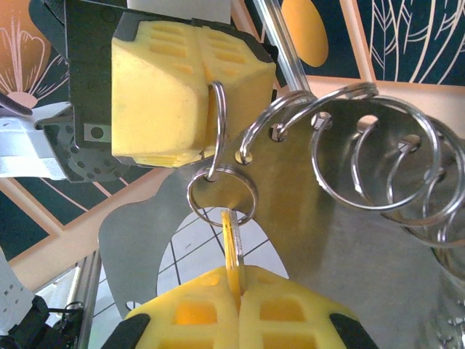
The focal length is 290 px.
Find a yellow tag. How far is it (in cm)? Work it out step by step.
Position in the image: (233, 247)
Endpoints: (229, 209), (238, 308)
Apparent size = √((238 − 229)² + (308 − 209)²) = 99 px
True size ≈ 2.6 cm
Distance from the camera = focal length × true size ÷ apparent size = 290 × 2.6 ÷ 99 = 7.6 cm
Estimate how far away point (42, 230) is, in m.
0.748
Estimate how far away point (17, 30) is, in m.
0.591
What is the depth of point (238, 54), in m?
0.094
